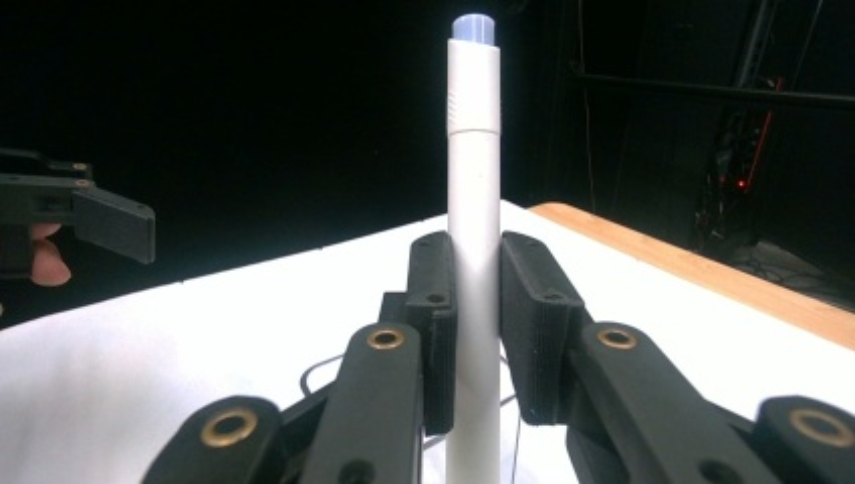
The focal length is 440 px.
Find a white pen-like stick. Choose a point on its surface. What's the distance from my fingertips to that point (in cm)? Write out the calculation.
Where the fingertips would meet: pixel (461, 267), depth ≈ 11.2 cm
White pen-like stick: pixel (472, 55), depth ≈ 10.8 cm
Ahead = object depth - fingertip depth = 10.8 - 11.2 = -0.4 cm
Right of the fingertips ≈ 0.3 cm
Down from the fingertips ≈ -5.3 cm
Distance = sqrt(ahead^2 + right^2 + down^2) = sqrt((-0.4)^2 + 0.3^2 + (-5.3)^2) = 5.3 cm
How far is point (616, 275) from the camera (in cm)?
40.1
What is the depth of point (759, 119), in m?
1.64
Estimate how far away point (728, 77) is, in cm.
123.4
